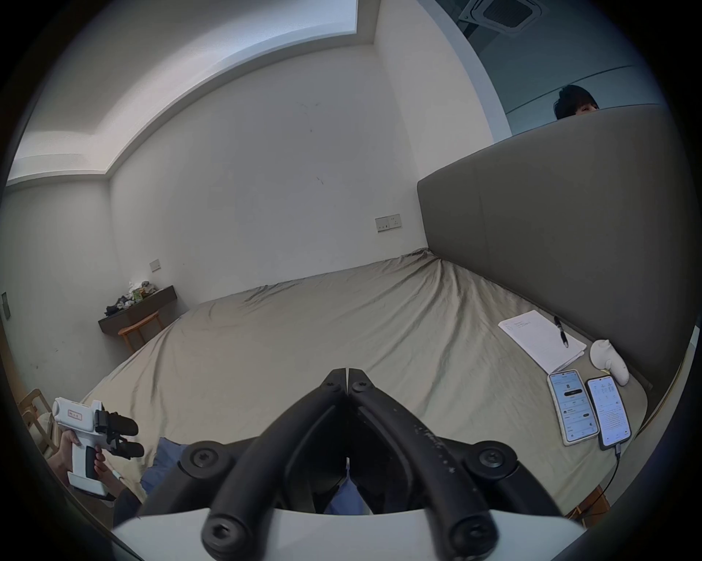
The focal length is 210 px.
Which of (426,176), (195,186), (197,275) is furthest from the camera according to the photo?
(197,275)

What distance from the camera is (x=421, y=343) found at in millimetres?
509

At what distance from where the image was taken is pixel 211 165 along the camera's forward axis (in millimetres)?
1239

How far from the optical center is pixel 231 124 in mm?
1148

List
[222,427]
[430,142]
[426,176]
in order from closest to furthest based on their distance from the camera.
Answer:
[222,427] → [430,142] → [426,176]

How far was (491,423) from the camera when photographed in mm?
234

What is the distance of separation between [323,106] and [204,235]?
1.361 m

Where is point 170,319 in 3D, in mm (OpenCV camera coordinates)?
(-1892, 397, 1616)

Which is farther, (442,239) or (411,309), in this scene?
(442,239)

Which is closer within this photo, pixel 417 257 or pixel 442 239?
pixel 442 239

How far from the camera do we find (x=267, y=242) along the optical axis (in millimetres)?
1431

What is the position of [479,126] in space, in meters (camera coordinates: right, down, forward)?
(0.482, -0.580, 0.536)

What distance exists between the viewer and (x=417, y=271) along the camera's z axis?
1.060 m

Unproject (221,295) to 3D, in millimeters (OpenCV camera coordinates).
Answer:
(-1108, 123, 1544)

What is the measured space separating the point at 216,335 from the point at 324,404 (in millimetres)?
1005

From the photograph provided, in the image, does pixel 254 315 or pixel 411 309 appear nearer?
pixel 411 309

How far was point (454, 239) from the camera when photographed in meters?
0.954

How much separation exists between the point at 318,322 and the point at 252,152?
4.427 feet

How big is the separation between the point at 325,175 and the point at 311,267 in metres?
0.670

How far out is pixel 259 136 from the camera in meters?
1.199

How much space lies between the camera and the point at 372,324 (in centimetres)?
66.8

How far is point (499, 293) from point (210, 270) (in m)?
1.916
